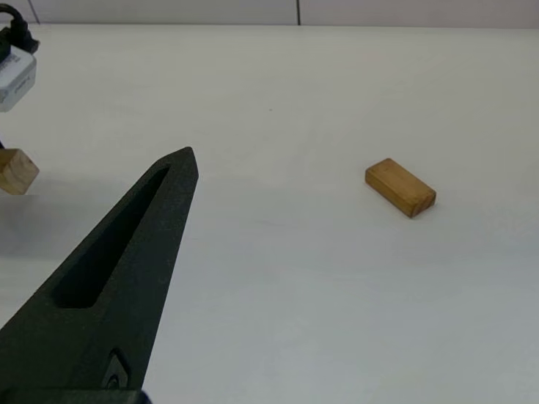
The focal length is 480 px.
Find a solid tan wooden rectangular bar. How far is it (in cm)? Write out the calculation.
Location: (412, 196)
Opposite edges: (372, 165), (427, 208)
Apparent size = sqrt((427 - 372)^2 + (208 - 165)^2) = 70 px
Actual size ≈ 6.1 cm
Depth = focal length * actual size / apparent size = 480 * 6.1 / 70 = 41.8 cm
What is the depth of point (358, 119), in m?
0.504
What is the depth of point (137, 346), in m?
0.084
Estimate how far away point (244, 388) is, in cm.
27.7
